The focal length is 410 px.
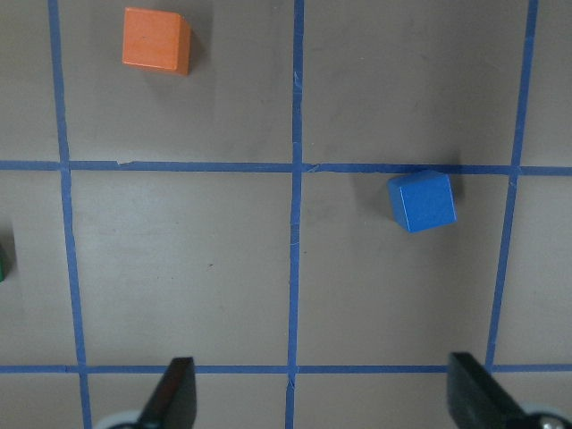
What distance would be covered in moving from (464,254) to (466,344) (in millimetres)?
113

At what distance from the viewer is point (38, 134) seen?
1.411 ft

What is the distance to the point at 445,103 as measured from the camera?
43.7 cm

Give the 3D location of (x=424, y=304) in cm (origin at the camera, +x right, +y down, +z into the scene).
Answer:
(15.5, 10.8, 48.1)

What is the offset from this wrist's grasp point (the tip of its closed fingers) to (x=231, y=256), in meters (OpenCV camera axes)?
(-0.077, -0.010, 0.303)

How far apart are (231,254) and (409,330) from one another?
0.749 ft

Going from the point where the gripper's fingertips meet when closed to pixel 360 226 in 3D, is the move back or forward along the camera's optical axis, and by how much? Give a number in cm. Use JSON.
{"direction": "forward", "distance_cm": 30.1}

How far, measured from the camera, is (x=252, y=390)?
49.7cm

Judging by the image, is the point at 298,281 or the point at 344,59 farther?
the point at 298,281

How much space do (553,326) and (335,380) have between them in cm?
26.9

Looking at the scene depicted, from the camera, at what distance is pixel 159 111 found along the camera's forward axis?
429mm

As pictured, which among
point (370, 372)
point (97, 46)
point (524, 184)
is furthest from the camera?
point (370, 372)

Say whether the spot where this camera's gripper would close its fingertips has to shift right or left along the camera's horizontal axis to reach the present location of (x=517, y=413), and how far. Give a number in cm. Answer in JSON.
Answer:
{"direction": "right", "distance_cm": 5.0}

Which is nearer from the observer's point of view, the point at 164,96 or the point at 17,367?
the point at 164,96

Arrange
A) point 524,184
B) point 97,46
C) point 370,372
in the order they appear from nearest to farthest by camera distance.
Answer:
point 97,46, point 524,184, point 370,372

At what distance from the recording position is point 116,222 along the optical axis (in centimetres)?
45.1

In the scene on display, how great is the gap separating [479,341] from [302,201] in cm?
27.3

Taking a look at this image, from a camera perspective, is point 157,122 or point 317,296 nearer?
point 157,122

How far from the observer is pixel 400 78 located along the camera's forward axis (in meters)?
0.430

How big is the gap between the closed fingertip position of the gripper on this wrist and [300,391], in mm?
374

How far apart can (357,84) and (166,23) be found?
0.194 metres

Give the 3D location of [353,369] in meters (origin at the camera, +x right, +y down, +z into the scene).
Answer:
(0.074, 0.190, 0.495)

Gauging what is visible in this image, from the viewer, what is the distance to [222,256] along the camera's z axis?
18.22 inches

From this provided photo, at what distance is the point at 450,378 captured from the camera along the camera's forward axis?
0.470 ft

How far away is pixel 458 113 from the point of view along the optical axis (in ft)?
1.440

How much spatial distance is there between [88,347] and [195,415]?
40.0 centimetres

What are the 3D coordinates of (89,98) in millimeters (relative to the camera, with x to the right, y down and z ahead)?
(-208, -116, 425)
